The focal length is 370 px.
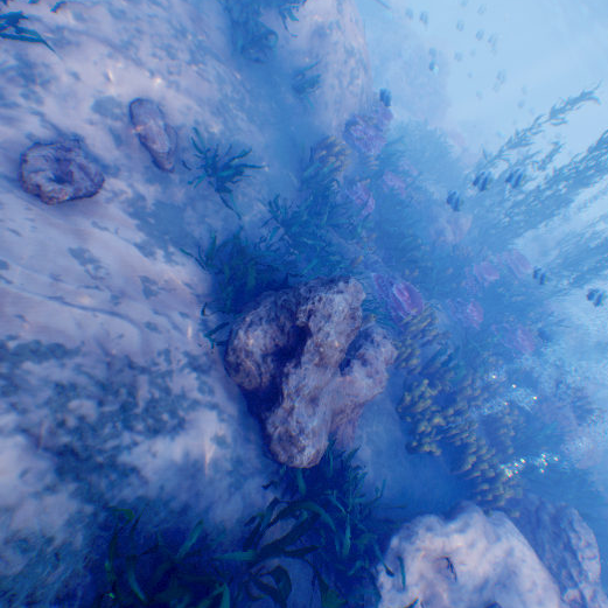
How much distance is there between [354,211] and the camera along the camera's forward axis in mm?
10221

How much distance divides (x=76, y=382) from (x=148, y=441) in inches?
39.0

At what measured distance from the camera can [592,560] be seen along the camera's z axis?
703 centimetres

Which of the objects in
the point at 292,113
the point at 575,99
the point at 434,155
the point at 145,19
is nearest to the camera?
the point at 145,19

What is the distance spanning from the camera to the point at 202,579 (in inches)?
141

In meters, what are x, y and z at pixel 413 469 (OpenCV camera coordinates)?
(2.25, 3.36, 7.46)

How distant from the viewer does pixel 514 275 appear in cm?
1450

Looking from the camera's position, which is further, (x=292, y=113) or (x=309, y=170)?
(x=292, y=113)

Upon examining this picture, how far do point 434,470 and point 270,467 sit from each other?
4223 mm

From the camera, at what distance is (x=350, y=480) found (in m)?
5.60

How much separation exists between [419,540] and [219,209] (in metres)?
7.01

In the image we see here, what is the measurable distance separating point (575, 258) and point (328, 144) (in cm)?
1106

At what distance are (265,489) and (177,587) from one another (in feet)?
6.20

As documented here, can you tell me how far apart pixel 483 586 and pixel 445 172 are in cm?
1875

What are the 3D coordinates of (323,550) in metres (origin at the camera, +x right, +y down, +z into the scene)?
(0.28, 3.28, 4.99)

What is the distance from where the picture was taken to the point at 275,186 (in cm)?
922

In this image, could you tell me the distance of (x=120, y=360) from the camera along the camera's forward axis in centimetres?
458

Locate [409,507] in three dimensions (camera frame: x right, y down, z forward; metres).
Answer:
(1.98, 3.79, 6.87)

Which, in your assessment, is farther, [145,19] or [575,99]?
[575,99]

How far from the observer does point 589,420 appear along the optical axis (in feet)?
36.1

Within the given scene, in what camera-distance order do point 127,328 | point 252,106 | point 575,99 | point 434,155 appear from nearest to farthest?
point 127,328
point 252,106
point 575,99
point 434,155

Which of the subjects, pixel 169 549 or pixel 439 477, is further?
pixel 439 477

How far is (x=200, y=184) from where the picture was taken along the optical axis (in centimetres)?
776
